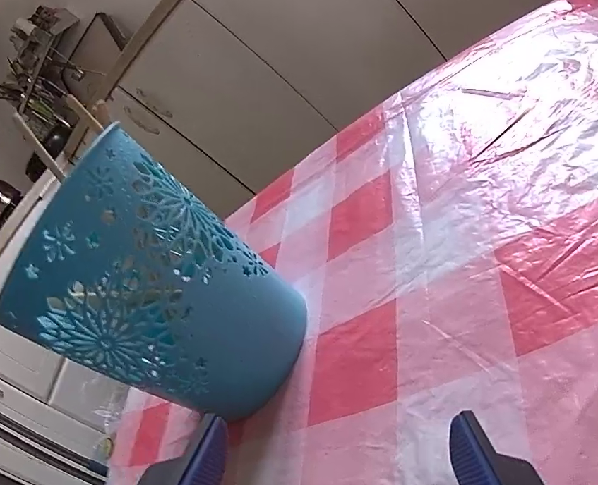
depth to the surface at (308,378)	8.9 inches
depth to the surface at (535,56)	9.6 inches
depth to the surface at (195,41)	42.5 inches
depth to the surface at (476,360)	6.1 inches
